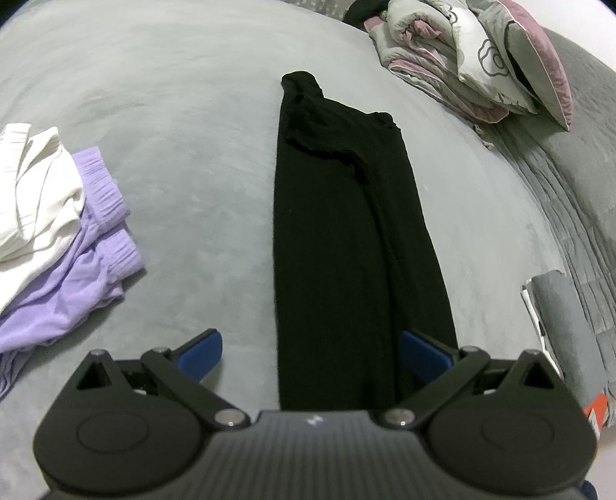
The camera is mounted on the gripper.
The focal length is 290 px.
Operator: Which one is farther, camera-wise: the lilac gathered garment at (85, 262) or the rolled grey-and-pink quilt at (462, 62)?
Robot: rolled grey-and-pink quilt
Operator: Find the distance between the rolled grey-and-pink quilt at (462, 62) and the long black knit garment at (347, 239). Give it in cm. Number only.
Robot: 79.0
Operator: Between the surface at (414, 35) and the grey bed cover at (173, 115), what's closest to the camera?
Robot: grey bed cover at (173, 115)
Operator: Answer this for the image: the surface at (544, 232) closer to the camera than the surface at (419, 256)?
Robot: Nope.
